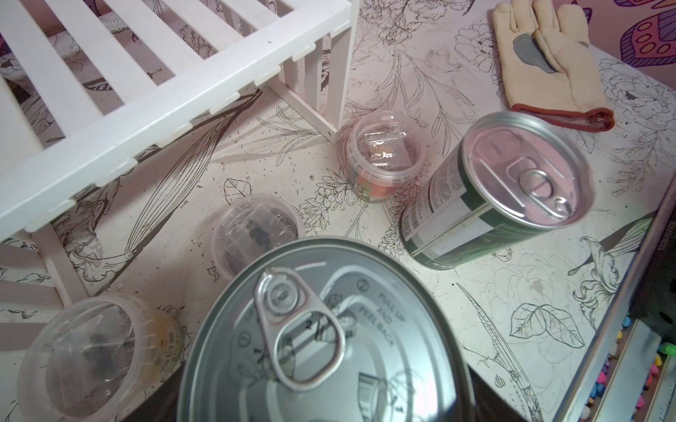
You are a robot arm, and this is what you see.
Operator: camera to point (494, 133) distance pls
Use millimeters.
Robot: ~147 millimeters.
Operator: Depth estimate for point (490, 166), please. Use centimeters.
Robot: ~14 centimeters.
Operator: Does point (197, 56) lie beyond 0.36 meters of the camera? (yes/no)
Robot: No.
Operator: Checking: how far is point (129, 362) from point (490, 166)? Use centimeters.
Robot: ~24 centimeters.
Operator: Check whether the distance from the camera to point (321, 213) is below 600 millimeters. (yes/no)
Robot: Yes.
